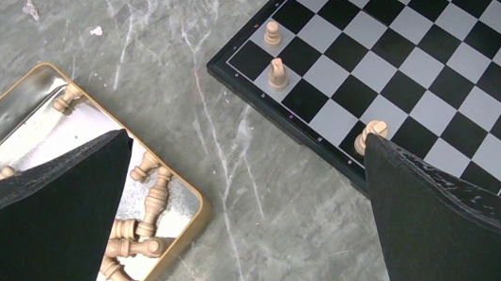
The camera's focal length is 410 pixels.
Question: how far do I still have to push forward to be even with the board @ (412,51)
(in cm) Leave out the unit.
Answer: 19.5

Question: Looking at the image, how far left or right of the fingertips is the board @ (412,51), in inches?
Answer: 5.7 right

